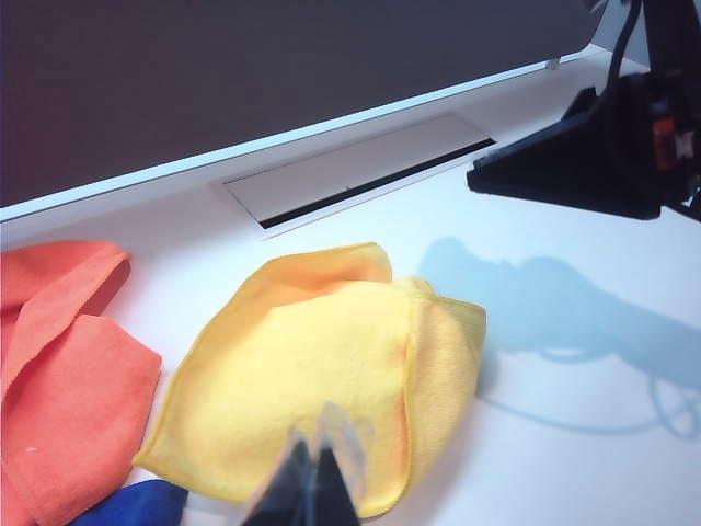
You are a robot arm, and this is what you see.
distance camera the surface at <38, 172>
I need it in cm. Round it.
The depth is 46cm.
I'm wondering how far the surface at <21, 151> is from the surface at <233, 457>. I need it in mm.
Roughly 347mm in a straight line.
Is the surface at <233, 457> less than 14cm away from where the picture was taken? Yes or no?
no
